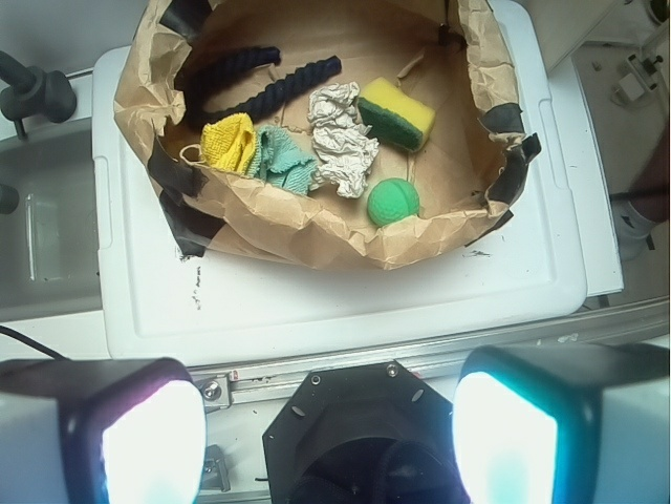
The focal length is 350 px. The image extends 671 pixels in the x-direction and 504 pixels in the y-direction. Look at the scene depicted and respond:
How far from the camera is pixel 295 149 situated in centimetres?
28.2

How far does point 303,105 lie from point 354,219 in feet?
0.370

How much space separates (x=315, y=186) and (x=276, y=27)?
153 mm

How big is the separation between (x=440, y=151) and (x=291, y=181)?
13.5cm

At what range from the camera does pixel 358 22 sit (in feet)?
0.993

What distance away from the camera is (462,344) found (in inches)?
12.12

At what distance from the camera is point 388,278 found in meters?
0.308

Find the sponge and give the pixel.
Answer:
(396, 113)

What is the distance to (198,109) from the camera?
0.305 metres

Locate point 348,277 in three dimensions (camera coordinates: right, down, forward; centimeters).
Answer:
(2.7, 1.8, 30.8)

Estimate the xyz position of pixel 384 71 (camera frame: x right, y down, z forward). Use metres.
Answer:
(0.059, -0.168, 0.307)

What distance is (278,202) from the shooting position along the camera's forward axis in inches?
7.83

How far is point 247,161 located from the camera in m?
0.257

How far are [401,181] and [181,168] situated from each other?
0.542 ft

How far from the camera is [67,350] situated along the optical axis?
1.062ft
